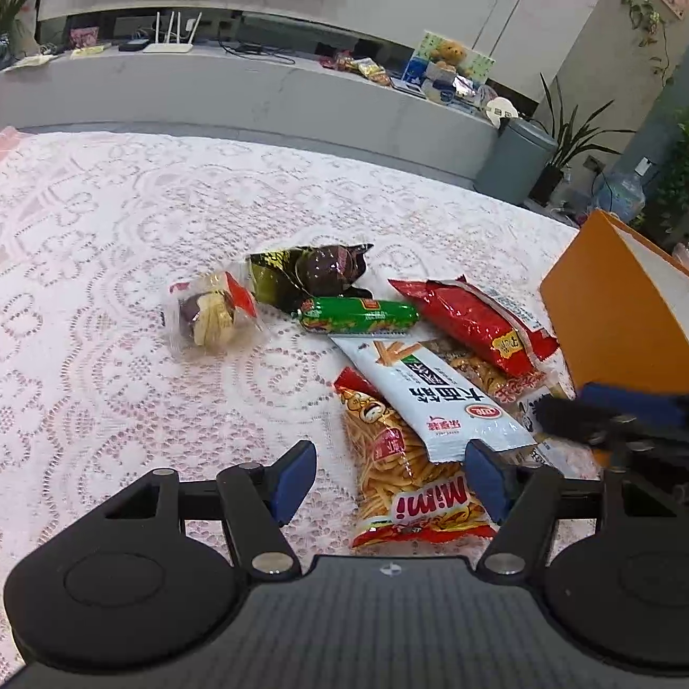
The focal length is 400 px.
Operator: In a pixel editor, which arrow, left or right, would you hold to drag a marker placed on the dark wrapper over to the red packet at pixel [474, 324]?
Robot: right
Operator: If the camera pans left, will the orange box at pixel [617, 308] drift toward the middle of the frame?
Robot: no
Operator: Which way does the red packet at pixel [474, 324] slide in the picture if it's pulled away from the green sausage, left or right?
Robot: right
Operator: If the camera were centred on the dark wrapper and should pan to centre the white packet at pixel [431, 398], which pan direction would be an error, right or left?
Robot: left
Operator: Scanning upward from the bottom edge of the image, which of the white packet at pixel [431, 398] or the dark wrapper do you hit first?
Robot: the white packet
